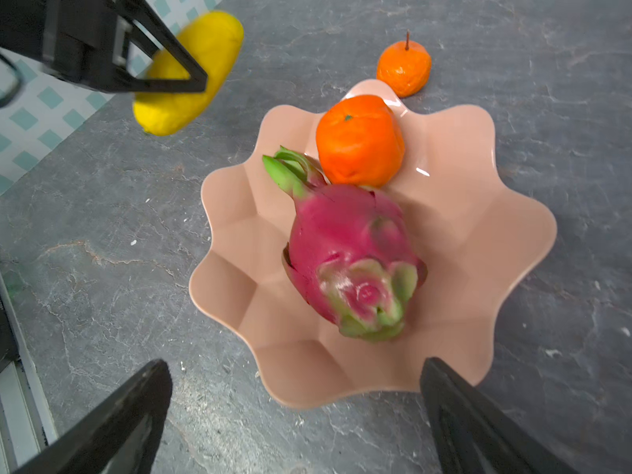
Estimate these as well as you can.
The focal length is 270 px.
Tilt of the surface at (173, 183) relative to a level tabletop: 0°
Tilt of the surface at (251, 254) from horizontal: 38°
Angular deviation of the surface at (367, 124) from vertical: 84°
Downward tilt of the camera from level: 61°
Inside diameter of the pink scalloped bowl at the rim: 24 cm
